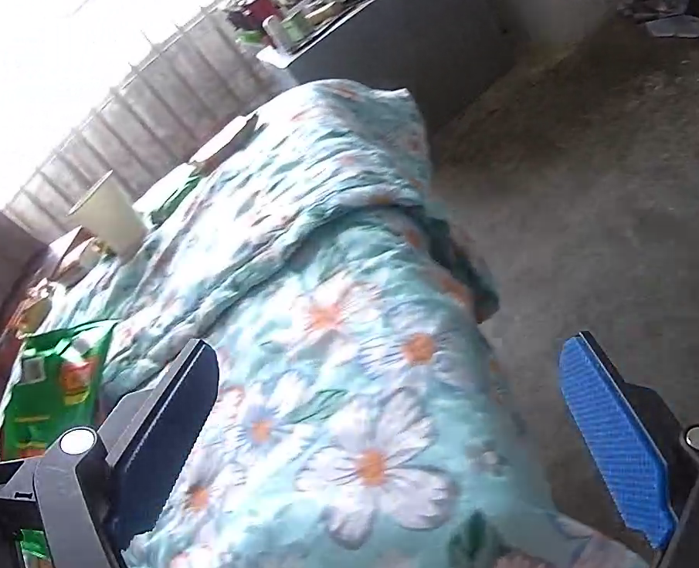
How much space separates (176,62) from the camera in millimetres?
2091

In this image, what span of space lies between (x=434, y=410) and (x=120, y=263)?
17.69 inches

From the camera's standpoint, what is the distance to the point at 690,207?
65.9 cm

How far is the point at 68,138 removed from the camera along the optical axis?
210.4 centimetres

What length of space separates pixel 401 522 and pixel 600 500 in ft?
1.66

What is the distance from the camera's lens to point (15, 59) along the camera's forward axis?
177.4 cm

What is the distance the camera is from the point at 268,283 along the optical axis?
33.2cm

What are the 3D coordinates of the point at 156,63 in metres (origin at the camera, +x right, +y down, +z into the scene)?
(-0.989, -1.061, 2.059)

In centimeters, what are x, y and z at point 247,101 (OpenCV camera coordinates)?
(-54.5, -93.6, 232.1)

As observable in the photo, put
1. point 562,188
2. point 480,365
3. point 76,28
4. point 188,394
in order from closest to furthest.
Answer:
point 188,394 < point 480,365 < point 562,188 < point 76,28

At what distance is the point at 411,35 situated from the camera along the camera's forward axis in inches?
41.82

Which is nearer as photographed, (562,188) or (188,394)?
(188,394)

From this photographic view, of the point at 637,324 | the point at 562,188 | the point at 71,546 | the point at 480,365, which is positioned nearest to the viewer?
the point at 71,546

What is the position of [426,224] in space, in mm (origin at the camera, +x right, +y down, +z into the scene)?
(59, -45, 361)

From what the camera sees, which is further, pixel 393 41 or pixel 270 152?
pixel 393 41

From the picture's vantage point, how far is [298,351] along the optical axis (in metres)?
0.27

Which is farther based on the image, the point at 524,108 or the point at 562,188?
the point at 524,108

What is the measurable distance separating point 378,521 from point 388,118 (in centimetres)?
54.4

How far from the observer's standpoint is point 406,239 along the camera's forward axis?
0.32m

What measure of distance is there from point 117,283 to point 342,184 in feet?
0.95

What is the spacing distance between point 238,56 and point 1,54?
1.31 metres

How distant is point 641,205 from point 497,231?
0.960 feet

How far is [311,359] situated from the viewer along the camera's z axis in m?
0.26
